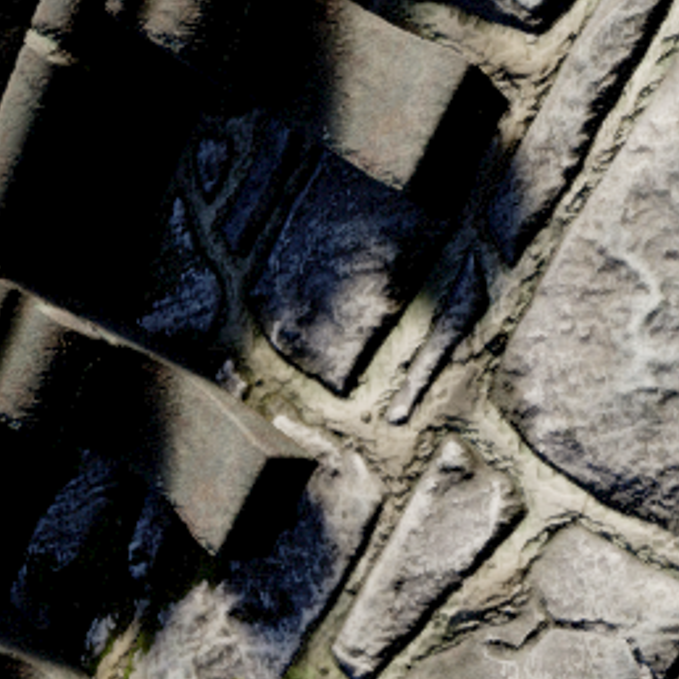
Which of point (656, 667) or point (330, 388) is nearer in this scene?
point (656, 667)

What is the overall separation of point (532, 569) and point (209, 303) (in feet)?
3.90

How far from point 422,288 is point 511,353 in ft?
0.97

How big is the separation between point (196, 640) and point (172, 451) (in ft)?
1.78

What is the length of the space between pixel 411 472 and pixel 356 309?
446 millimetres

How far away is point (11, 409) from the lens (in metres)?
2.39

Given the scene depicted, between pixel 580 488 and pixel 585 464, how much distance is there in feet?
0.18

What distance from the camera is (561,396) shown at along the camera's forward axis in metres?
1.92

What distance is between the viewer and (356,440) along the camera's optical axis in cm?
221

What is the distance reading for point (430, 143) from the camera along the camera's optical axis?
201 centimetres

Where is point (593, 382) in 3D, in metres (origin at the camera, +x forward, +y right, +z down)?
(1.88, 0.57, 0.09)

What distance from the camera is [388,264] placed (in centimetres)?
224

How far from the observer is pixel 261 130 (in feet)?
8.26

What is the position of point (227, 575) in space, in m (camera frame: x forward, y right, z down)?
(2.38, -0.31, 0.66)

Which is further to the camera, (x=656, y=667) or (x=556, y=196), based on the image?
(x=556, y=196)

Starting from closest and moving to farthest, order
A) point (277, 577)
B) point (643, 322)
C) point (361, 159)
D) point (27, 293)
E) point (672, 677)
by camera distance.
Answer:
point (672, 677), point (643, 322), point (361, 159), point (277, 577), point (27, 293)

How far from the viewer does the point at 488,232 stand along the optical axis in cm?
209

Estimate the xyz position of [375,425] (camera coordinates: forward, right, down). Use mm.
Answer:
(2190, 92, 221)

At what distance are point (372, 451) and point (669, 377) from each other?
2.56 ft

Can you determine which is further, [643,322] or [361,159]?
[361,159]

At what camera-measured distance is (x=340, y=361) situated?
227 centimetres

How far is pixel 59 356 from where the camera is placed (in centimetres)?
235

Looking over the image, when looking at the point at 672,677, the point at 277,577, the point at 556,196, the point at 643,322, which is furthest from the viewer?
the point at 277,577
